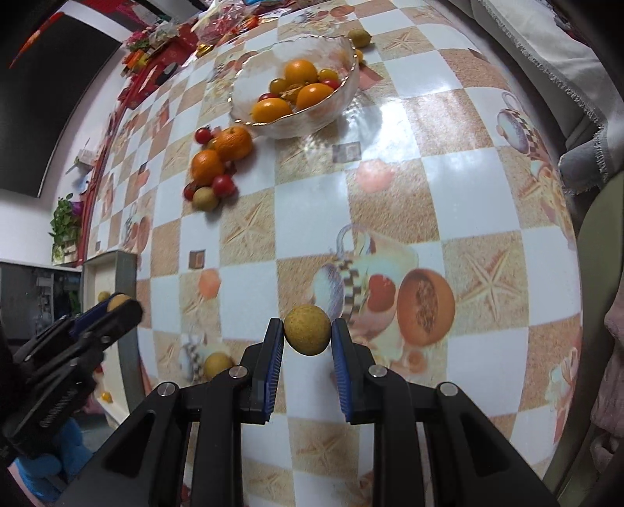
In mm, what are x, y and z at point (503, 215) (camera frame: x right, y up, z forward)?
(136, 35, 121)

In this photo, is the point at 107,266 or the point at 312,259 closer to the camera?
the point at 312,259

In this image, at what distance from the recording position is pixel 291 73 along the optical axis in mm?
175

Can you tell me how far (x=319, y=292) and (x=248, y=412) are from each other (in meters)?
0.118

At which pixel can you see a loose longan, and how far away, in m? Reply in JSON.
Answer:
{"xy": [218, 364], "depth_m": 0.181}

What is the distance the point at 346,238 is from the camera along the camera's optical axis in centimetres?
17.1

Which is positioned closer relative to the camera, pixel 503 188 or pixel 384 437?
pixel 384 437

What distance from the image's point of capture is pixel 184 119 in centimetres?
28.0

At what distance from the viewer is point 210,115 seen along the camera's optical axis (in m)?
0.256

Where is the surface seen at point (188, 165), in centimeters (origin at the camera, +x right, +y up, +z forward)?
(-14.8, 12.6, 25.5)

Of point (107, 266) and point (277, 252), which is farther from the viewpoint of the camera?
point (107, 266)

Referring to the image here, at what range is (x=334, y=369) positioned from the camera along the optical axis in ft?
0.536

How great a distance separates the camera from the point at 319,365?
168 mm

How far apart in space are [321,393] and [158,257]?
240 mm

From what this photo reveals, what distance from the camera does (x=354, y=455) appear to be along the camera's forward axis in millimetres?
146

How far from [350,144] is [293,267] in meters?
0.112

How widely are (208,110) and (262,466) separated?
433mm

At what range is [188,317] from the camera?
22.5 cm
